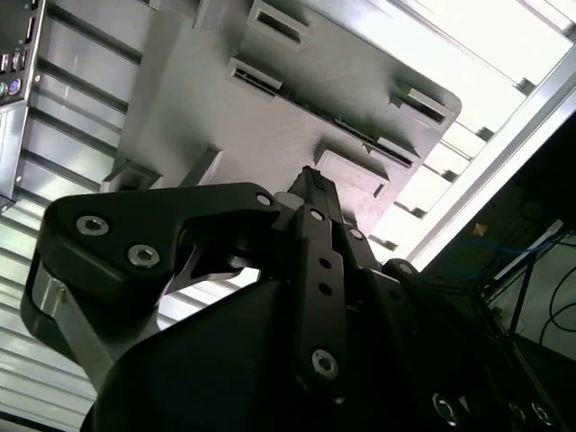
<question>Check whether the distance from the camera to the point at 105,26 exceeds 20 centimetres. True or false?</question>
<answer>true</answer>
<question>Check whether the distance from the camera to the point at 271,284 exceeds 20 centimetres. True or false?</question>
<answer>false</answer>
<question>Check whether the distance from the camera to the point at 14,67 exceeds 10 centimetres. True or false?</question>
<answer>true</answer>
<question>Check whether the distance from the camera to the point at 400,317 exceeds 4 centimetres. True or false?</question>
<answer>true</answer>
